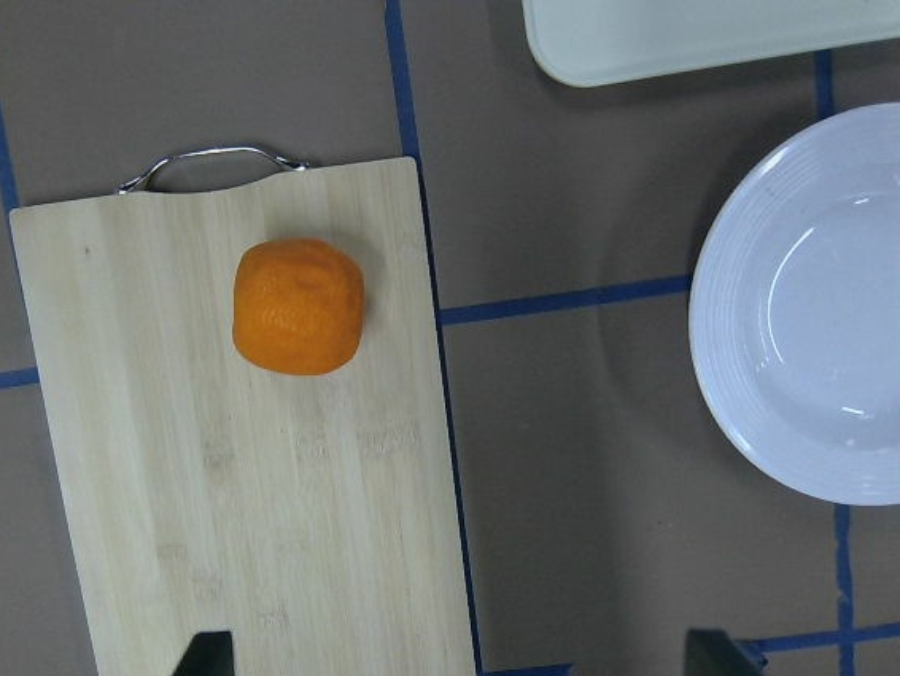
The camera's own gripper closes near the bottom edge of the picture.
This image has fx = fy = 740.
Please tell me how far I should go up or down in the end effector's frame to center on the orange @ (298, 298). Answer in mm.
up 77
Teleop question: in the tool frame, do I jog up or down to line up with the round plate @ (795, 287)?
up
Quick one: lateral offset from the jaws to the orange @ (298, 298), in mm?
left 62
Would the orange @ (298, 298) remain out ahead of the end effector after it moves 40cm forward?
No.
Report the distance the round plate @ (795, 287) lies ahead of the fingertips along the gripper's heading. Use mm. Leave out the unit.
287
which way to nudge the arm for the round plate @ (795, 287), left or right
right
